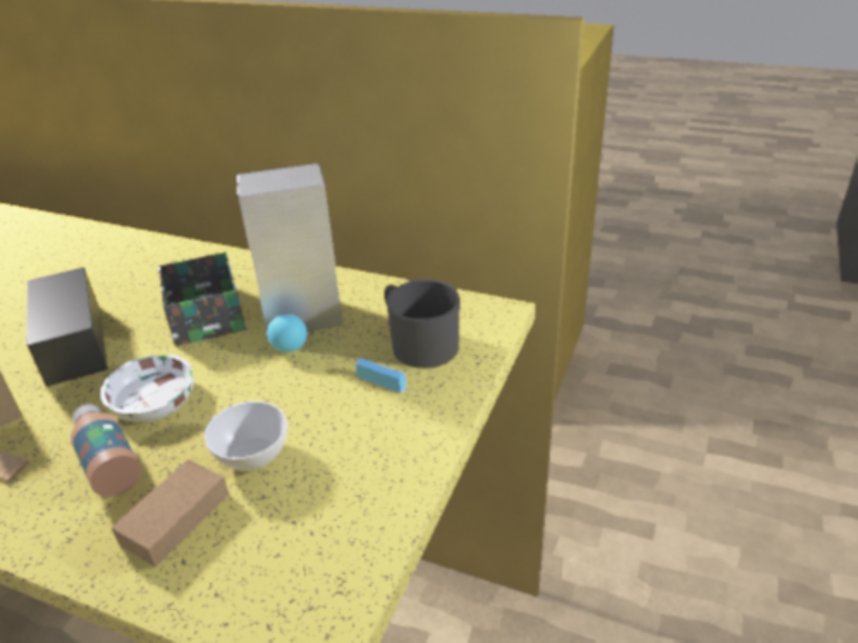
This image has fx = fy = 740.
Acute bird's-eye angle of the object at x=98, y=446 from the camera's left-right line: 54 deg
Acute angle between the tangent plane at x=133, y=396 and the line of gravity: 90 deg
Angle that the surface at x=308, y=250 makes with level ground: 90 deg
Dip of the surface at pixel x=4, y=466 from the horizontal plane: 1 deg
